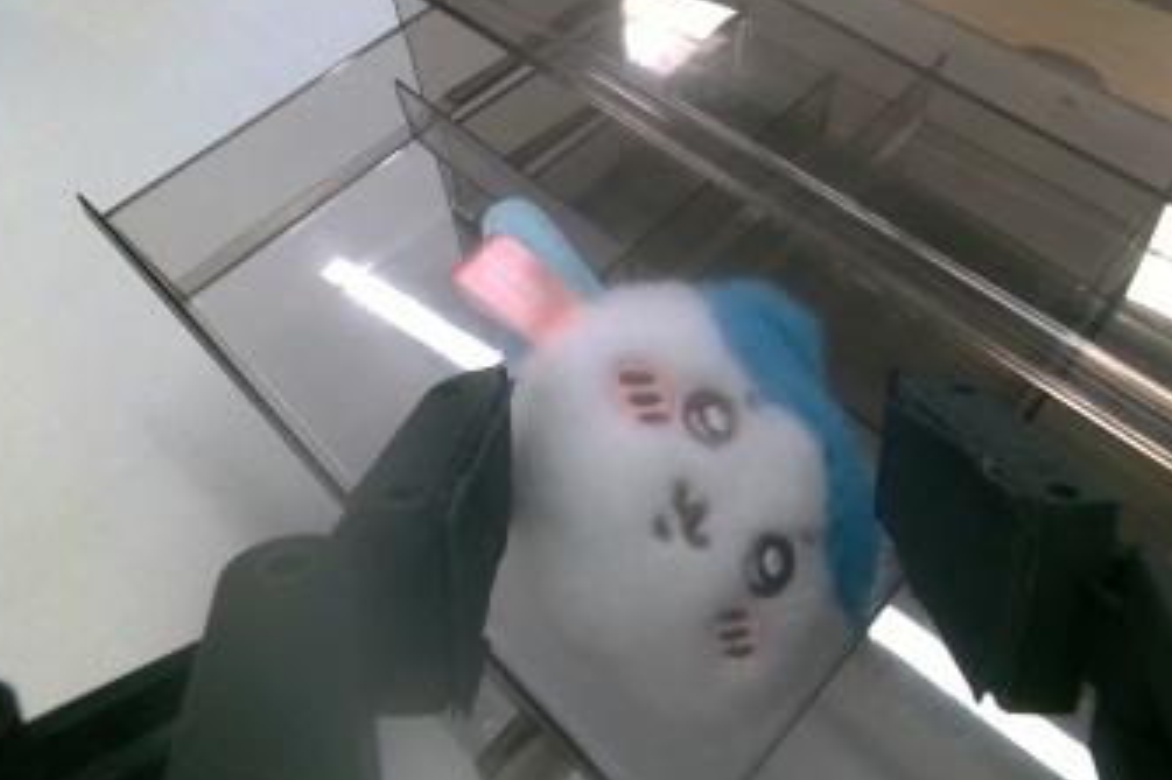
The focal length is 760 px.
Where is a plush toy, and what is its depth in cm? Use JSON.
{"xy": [697, 533], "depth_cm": 9.3}
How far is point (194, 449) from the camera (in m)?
0.218
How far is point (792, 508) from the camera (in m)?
0.095
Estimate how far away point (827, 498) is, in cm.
9.6
